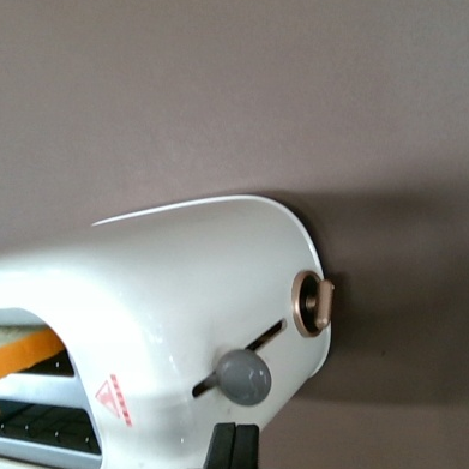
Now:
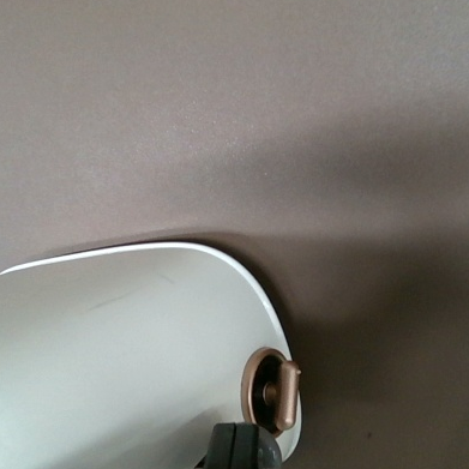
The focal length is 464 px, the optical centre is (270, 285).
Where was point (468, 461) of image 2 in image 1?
[459, 369]
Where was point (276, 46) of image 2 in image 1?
[325, 49]
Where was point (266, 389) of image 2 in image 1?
[308, 301]
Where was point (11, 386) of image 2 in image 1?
[155, 252]
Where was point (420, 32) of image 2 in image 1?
[429, 41]
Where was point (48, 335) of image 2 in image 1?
[169, 231]
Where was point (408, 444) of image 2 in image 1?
[413, 358]
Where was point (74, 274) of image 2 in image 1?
[165, 213]
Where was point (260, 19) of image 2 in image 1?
[315, 30]
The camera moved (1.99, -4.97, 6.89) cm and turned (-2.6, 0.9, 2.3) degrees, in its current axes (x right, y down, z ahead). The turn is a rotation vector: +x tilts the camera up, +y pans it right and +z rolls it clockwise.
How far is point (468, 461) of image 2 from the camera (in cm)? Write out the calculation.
Match in image 1: (459, 369)
Lens distortion: small
Corrected for the turn = (459, 369) rotated by (2.6, -0.9, -2.3) degrees = (452, 340)
Shift in y = 340 - 461 = -121 px
Pixels from centre = 340 - 285 = 55 px
Depth = (focal length * move down - pixels from centre * move ahead) / shift = (464 * (-4.97) - 55 * 6.89) / (-121) = (-2306.08 - 378.95) / (-121) = -2685.03 / (-121) = 22.2 cm
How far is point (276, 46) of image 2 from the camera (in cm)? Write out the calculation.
Match in image 1: (325, 49)
Lens distortion: small
Corrected for the turn = (325, 49) rotated by (2.6, -0.9, -2.3) degrees = (309, 20)
Shift in x = 309 - 276 = 33 px
Pixels from centre = 309 - 270 = 39 px
Depth = (focal length * move right - pixels from centre * move ahead) / shift = (464 * 1.99 - 39 * 6.89) / 33 = (923.36 - 268.71) / 33 = 654.65 / 33 = 19.8 cm
